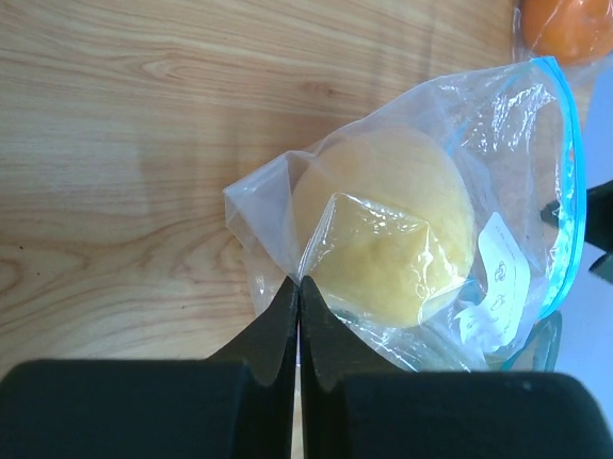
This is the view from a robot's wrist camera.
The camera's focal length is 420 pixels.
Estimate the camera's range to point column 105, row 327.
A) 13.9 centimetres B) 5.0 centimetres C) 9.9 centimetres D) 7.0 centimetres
A) 13.9 centimetres
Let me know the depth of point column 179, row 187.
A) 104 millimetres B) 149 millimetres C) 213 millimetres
B) 149 millimetres
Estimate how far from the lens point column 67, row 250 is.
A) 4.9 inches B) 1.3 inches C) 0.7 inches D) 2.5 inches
A) 4.9 inches
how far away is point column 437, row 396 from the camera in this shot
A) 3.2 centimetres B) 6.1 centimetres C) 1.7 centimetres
A) 3.2 centimetres
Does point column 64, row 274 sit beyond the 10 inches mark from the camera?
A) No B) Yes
A) No
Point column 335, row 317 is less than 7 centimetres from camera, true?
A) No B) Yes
A) No
